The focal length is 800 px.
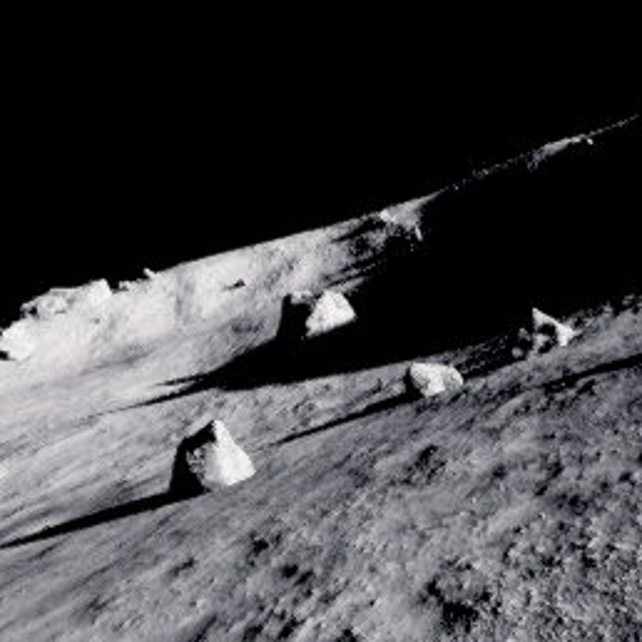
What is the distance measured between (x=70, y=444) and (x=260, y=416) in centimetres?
1131

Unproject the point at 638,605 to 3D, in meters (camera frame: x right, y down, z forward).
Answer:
(2.28, 2.06, 5.63)

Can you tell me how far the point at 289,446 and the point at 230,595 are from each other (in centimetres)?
1013

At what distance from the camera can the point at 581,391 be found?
1262 cm

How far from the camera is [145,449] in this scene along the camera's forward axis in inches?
1238

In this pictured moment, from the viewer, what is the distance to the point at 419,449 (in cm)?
1241

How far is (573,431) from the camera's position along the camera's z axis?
10.6 m

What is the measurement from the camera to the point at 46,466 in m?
33.4

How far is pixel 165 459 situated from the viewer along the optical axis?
87.4 feet

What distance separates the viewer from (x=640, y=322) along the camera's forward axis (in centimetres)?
1858

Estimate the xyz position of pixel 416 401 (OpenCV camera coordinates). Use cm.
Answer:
(231, 201, 1895)

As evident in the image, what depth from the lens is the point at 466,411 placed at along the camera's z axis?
1435 centimetres

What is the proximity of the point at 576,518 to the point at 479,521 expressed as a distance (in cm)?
114

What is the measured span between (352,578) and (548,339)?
13.6 metres

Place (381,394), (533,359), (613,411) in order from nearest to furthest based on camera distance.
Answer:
(613,411), (533,359), (381,394)

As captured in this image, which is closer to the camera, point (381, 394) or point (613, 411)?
point (613, 411)

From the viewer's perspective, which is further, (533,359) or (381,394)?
(381,394)

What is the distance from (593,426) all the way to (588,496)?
258 centimetres

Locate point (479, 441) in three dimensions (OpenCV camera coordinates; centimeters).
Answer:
(235, 183, 1170)

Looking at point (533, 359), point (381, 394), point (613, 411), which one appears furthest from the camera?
point (381, 394)

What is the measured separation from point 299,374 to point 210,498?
951 inches

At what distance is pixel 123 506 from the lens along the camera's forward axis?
17.4 meters
